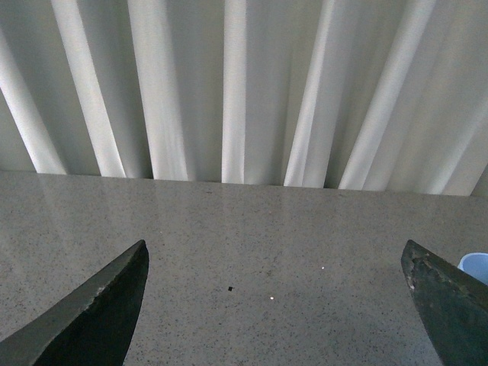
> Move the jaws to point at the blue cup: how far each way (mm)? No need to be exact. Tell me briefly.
I'd say 261 millimeters right and 184 millimeters down.
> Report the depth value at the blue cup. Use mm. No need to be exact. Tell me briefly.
It's about 353 millimeters away.
